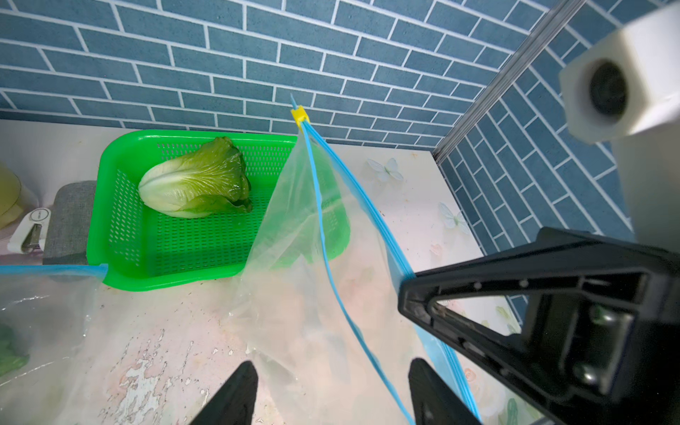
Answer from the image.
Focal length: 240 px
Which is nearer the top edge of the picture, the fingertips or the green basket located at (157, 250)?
the green basket located at (157, 250)
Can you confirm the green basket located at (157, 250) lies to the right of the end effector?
no
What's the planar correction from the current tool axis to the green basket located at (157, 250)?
left by 0.301 metres, down by 0.129 metres
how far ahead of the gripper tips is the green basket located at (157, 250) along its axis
0.287 metres
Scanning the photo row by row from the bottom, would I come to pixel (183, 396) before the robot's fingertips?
yes
